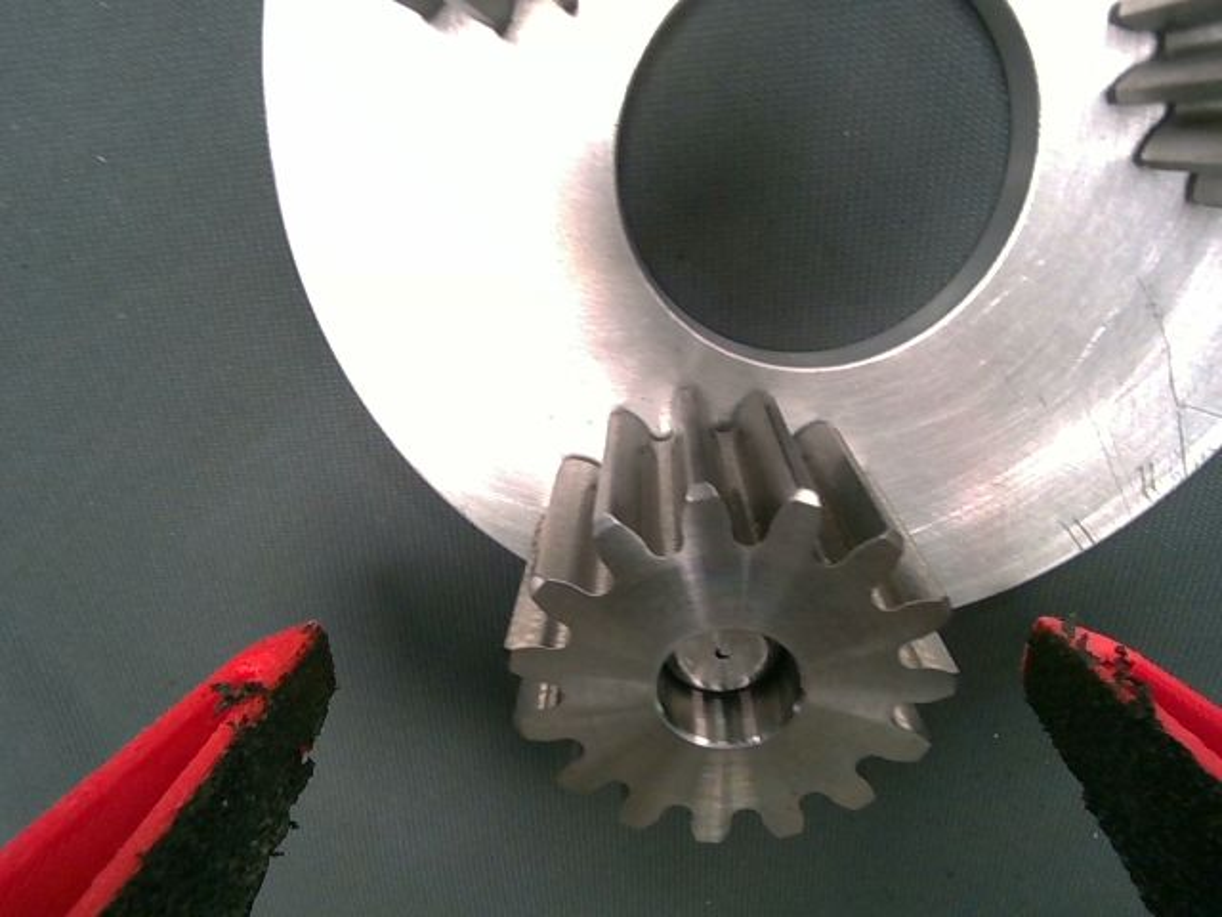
1. Would a 120 mm slot accommodate the larger gear at (728, 616) widthwise?
yep
2. Which is closer: the smaller gear at (1180, 77), the round metal plate?
The smaller gear.
3. Give the depth of the larger gear at (728, 616) relative to the camera. (Unit: millimeters)
Close to 78 mm.
4. How far apart, point to point, are the larger gear at (728, 616) and the round metal plate at (1033, 411)? (Unit: millimeters)
Approximately 55 mm.
